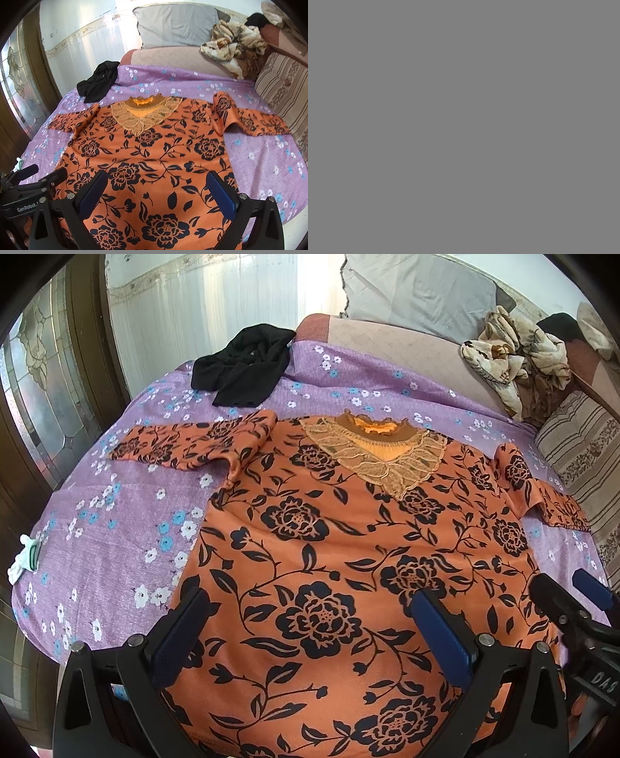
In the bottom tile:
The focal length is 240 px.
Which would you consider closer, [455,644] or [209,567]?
[455,644]

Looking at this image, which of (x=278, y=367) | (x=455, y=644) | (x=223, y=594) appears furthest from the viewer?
(x=278, y=367)

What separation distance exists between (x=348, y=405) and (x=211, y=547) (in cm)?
43.2

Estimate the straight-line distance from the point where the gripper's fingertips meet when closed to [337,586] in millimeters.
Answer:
95

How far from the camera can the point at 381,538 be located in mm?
265

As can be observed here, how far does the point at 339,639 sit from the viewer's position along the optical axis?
0.622ft

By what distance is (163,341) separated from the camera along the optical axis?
26.65 inches

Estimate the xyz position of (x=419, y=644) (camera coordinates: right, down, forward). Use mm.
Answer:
(102, 115, 181)

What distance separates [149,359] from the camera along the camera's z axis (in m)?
0.73

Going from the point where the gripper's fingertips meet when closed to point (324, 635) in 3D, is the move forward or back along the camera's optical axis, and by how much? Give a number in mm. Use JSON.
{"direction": "forward", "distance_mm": 62}

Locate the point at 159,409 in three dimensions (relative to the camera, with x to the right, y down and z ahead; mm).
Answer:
(-400, -296, 494)

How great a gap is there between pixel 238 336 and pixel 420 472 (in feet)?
2.18

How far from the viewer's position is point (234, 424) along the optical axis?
40.2cm

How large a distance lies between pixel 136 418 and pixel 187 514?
1.498 ft

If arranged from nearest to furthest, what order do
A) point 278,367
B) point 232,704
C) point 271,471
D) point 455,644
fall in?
point 455,644, point 232,704, point 271,471, point 278,367

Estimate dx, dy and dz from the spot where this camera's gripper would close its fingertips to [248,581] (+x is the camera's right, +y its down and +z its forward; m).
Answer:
(-0.059, 0.026, 0.091)

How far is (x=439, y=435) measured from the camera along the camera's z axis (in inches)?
15.98

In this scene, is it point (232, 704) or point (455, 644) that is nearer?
point (455, 644)

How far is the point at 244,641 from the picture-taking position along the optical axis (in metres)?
0.19

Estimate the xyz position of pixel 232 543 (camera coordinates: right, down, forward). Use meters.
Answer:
(-0.083, 0.025, 0.247)

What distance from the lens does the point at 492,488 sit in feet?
1.09

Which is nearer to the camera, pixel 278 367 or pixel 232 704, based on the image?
pixel 232 704

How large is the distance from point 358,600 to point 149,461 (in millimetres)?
405

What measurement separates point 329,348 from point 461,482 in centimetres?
46.7

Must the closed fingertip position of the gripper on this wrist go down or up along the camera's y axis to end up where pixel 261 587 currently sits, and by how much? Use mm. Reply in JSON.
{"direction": "down", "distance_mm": 30}

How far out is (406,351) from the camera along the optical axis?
19.56 inches
